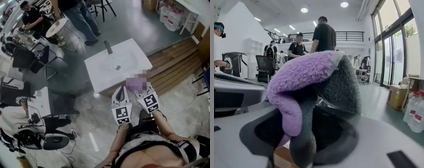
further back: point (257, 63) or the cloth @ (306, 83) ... Point (257, 63).
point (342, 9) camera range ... 3.79 meters.
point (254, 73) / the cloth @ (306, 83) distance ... 4.06 meters.
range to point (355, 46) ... 4.92 meters.
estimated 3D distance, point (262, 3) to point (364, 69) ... 7.05 meters.
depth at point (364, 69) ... 4.50 meters.
